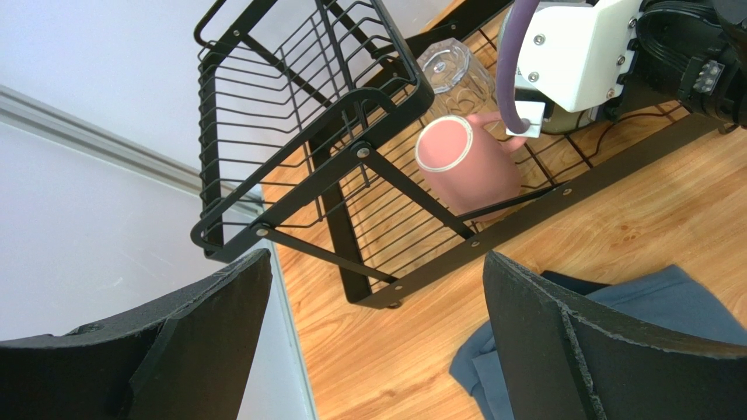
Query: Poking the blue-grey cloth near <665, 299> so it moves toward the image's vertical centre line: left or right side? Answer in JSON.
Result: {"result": "right"}
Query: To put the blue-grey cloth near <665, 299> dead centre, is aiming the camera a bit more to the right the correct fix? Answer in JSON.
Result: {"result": "yes"}
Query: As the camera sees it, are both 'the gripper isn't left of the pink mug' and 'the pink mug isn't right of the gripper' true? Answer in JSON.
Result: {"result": "no"}
